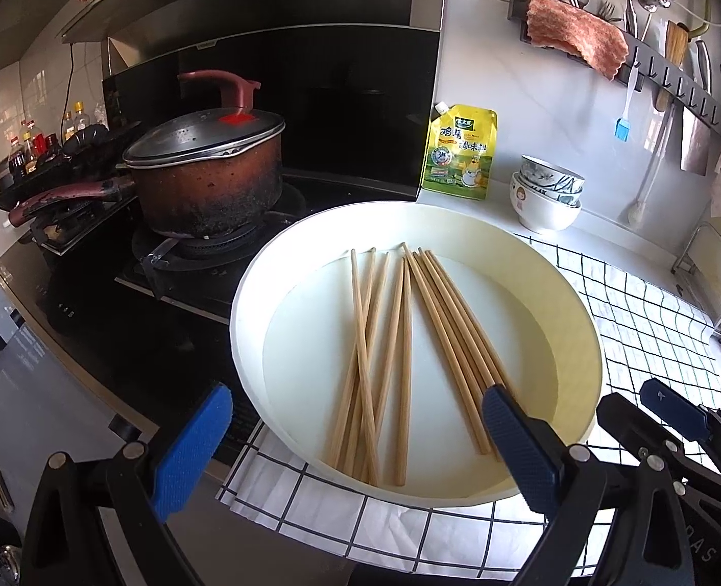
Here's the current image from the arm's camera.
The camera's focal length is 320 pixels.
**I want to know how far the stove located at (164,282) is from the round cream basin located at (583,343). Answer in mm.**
Around 408 mm.

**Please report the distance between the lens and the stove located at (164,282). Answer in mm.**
Around 287 mm.

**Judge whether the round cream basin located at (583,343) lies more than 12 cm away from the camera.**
Yes.

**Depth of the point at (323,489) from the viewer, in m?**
Around 0.181 m.

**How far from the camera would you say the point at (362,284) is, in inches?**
Around 11.9 in.

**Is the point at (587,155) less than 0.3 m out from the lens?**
No.

